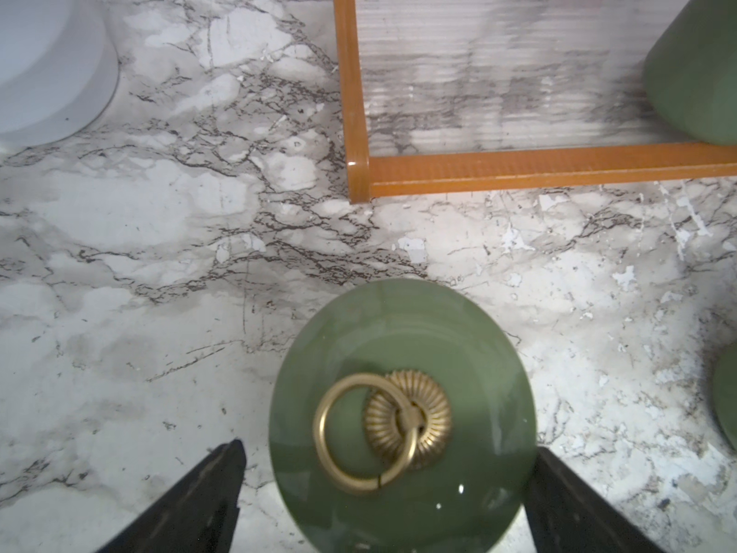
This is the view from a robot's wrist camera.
From the camera, how far is the spot at pixel (230, 393)? Round it. Reply in plain English.
16 centimeters or so.
What is the distance between the camera and the spot at pixel (474, 144)? Round it. Reply in plain English.
Approximately 19 centimeters.
How far is the spot at pixel (171, 120) from me, looking through this camera? Round it. Reply in plain English.
Estimated at 19 centimeters.
